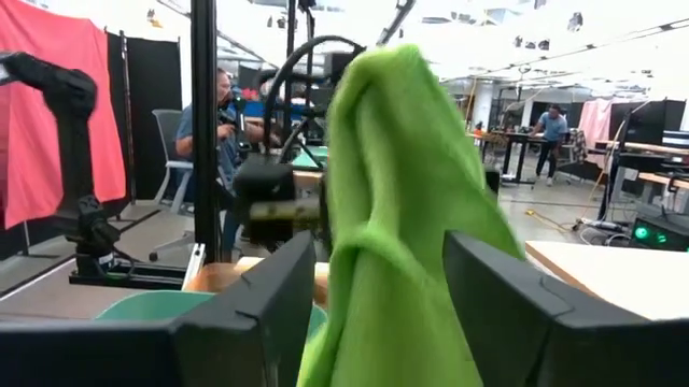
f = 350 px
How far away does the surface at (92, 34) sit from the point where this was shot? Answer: About 308 centimeters from the camera.
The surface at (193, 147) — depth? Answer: Around 65 centimeters.
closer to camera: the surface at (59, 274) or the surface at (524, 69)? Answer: The nearer one is the surface at (59, 274).
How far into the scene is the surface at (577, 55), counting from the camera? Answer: It's 500 centimeters away.
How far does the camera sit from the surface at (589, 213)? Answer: Looks like 444 centimeters.
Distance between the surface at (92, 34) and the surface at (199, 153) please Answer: Best guess: 340 centimeters.
